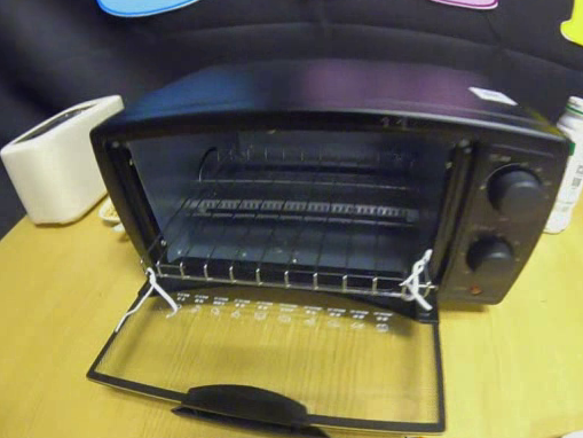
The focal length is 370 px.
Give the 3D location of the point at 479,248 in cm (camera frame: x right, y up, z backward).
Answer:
(14.1, -2.0, -25.8)

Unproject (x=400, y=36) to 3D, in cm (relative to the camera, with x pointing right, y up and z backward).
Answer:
(18.8, 40.7, -60.9)

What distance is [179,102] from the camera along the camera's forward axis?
0.874 feet

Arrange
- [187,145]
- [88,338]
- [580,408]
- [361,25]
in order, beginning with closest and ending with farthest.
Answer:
[580,408] < [88,338] < [187,145] < [361,25]

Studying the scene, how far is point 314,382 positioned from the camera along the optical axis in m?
0.26

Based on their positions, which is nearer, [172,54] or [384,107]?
[384,107]

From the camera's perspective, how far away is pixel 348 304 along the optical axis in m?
0.33

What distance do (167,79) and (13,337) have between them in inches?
23.56

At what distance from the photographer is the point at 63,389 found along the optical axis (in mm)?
270

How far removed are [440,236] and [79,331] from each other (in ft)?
1.17

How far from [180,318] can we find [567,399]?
14.21 inches

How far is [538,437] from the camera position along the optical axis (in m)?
0.19

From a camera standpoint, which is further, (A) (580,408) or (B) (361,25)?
(B) (361,25)

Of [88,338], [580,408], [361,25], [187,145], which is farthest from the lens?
[361,25]

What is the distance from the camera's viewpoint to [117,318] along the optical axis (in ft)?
1.11

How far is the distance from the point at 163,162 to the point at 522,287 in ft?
1.26

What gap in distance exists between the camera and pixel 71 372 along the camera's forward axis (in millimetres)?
287

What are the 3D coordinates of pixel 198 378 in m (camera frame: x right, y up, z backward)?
(-0.079, -0.145, -0.273)

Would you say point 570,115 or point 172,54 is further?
point 172,54

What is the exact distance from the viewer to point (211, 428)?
0.24 metres

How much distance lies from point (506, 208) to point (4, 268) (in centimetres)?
61.5

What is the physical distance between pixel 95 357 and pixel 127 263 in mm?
141

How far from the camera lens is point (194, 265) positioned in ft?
1.05
